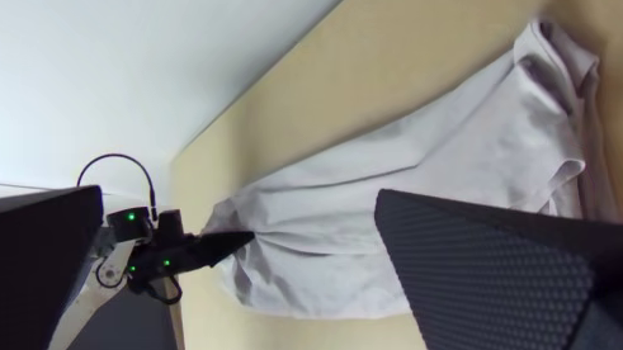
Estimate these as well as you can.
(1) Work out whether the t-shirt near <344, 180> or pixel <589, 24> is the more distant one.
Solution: Farther: the t-shirt near <344, 180>
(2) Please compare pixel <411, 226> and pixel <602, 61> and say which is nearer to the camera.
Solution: Should be pixel <411, 226>.
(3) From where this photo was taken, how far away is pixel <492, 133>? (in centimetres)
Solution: I'd say 35.2 cm.
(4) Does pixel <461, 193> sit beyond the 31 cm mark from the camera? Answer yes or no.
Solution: yes
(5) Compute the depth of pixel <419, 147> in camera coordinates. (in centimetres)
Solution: I'd estimate 42.3 cm.
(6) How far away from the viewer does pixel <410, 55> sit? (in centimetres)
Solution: It's roughly 43.3 cm from the lens.
